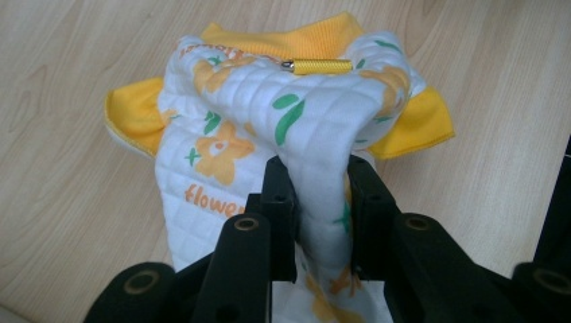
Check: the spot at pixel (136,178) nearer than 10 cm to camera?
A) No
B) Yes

A) No

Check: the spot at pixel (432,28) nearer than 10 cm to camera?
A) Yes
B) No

B) No

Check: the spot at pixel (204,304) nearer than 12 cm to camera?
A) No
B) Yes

B) Yes

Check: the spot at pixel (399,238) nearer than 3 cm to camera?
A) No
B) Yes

A) No

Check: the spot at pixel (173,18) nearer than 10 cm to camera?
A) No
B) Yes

A) No

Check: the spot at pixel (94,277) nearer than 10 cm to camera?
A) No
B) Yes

A) No

